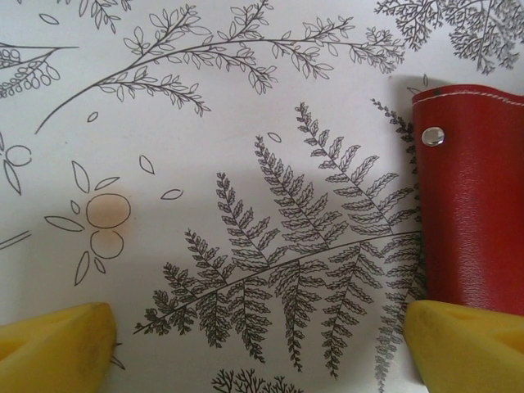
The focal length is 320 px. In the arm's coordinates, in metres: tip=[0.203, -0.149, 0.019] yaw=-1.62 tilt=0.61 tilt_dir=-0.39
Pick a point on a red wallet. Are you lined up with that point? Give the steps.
Red wallet: pixel (468, 124)
Spot straight below the gripper: (263, 306)
Error right in the image ≈ 0.063 m
Error up in the image ≈ 0.057 m
Image right, in the arm's axes = (cos(yaw), sin(yaw)) = (cos(-1.62), sin(-1.62)) = (-0.049, -0.999)
Image up, in the arm's axes = (-sin(yaw), cos(yaw)) = (0.999, -0.049)
Move = error right × image right + error up × image up = 0.063 × (-0.049, -0.999) + 0.057 × (0.999, -0.049) = (0.054, -0.066) m
Goal = tip + move = (0.203, -0.149) + (0.054, -0.066) = (0.257, -0.215) m
Length of the move = √(0.054² + (-0.066)²) = 0.085 m
Lined up (within 0.02 m)? 0.085 ≥ 0.02, so no
